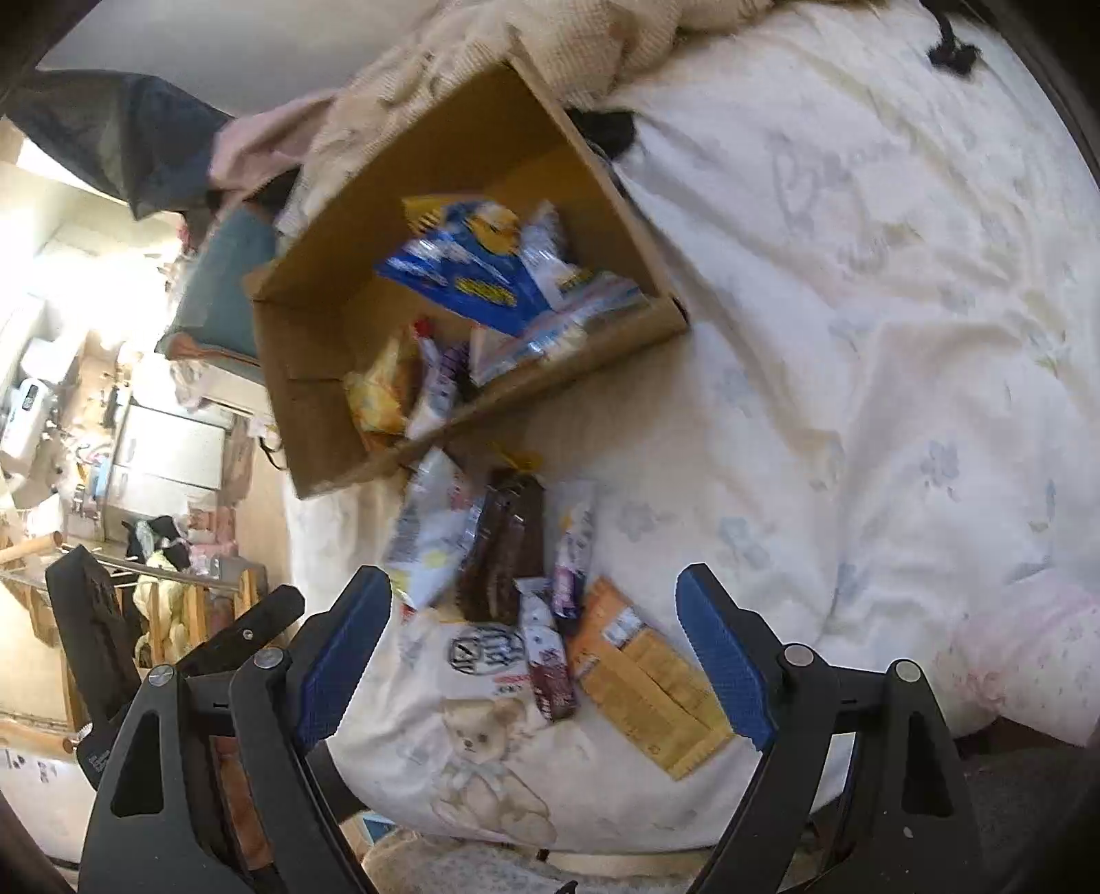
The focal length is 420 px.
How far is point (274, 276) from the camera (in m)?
0.27
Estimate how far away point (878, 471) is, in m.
0.15
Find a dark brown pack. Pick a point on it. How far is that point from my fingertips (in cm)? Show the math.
Where the fingertips would meet: pixel (536, 574), depth: about 12.9 cm
Dark brown pack: pixel (501, 550), depth: about 23.5 cm
Ahead = object depth - fingertip depth = 23.5 - 12.9 = 10.6 cm
Right of the fingertips: about -1.9 cm
Down from the fingertips: about 1.6 cm
Distance = sqrt(ahead^2 + right^2 + down^2) = sqrt(10.6^2 + (-1.9)^2 + 1.6^2) = 10.9 cm
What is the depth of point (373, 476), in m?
0.33
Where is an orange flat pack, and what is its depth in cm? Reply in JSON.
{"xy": [646, 674], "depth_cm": 18.6}
